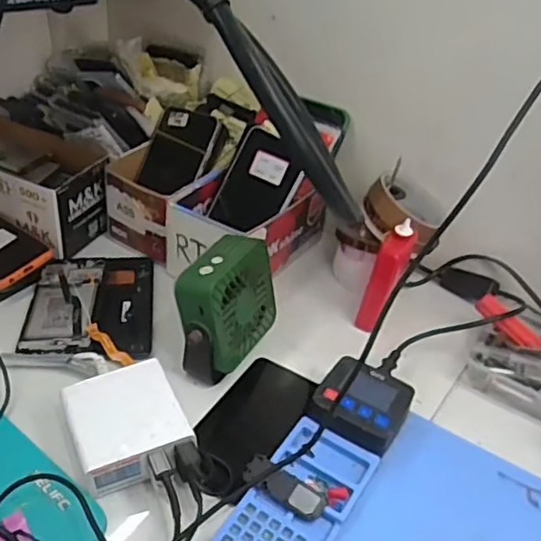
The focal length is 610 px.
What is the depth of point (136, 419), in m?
0.467
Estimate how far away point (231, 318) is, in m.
0.516
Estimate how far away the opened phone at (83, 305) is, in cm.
61.6
